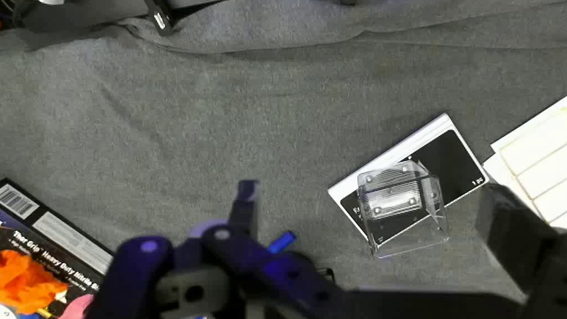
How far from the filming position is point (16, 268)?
56.8 centimetres

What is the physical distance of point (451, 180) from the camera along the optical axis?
574 mm

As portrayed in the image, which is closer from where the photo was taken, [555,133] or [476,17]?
[476,17]

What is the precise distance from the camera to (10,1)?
21.34 inches

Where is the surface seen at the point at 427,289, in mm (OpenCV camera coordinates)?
(238, 215, 670)

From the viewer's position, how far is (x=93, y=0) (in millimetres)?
520

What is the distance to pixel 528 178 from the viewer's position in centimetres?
58.4

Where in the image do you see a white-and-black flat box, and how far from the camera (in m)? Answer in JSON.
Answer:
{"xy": [447, 162], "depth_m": 0.564}

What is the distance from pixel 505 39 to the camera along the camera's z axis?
0.508 meters

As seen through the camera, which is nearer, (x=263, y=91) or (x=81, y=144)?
(x=263, y=91)

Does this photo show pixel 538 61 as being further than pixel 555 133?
No

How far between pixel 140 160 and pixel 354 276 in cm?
38.1

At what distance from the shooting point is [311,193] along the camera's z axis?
2.006ft

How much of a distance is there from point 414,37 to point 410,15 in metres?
0.037

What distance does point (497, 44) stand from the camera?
51.1 cm

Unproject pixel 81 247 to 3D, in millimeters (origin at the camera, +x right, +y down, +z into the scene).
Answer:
(-301, 131, 624)

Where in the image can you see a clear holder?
(402, 207)

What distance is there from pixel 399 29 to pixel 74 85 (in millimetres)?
433

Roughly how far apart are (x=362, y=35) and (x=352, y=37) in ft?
0.076
